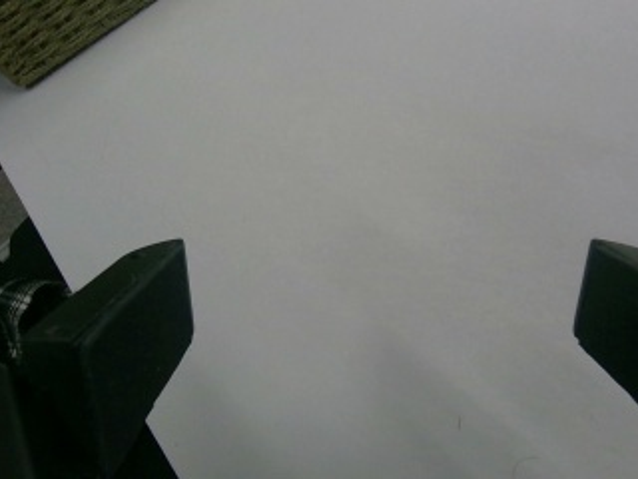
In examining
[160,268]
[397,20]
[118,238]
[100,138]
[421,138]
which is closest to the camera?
[160,268]

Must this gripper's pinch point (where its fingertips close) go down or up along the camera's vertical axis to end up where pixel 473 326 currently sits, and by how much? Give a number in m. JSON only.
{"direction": "down", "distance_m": 0.028}

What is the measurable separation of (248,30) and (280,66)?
2.19 inches

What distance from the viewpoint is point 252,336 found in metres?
0.208

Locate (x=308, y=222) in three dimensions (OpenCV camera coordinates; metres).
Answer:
(-0.006, -0.009, 0.230)

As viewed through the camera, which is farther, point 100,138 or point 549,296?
point 100,138

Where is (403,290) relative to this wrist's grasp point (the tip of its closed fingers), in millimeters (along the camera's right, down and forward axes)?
(24, 15, 85)

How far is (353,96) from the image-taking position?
26.5 centimetres

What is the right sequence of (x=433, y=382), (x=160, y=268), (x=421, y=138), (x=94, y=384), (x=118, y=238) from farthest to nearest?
(x=118, y=238), (x=421, y=138), (x=433, y=382), (x=160, y=268), (x=94, y=384)

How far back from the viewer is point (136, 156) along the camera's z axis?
0.964 feet

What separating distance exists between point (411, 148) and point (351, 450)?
0.152 meters

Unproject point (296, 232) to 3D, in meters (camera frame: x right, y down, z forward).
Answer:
(-0.012, -0.004, 0.229)

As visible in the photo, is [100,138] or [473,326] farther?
[100,138]

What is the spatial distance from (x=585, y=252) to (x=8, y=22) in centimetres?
41.9

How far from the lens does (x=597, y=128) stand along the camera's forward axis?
20.7 cm

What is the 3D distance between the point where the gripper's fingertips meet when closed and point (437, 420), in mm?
89

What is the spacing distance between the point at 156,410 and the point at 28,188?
0.199 meters

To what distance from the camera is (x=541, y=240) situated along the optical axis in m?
0.189

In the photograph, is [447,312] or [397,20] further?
[397,20]

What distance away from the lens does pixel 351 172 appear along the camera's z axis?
237mm

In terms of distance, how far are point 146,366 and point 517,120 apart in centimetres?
21.6

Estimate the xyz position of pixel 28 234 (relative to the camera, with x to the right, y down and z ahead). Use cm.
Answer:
(-26.4, -0.5, 40.5)

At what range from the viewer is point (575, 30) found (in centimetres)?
24.0

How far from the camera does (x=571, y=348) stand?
0.541ft

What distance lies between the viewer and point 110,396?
0.215 ft

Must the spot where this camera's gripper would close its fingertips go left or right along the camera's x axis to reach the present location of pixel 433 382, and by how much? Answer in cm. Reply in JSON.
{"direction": "right", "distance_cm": 3.2}
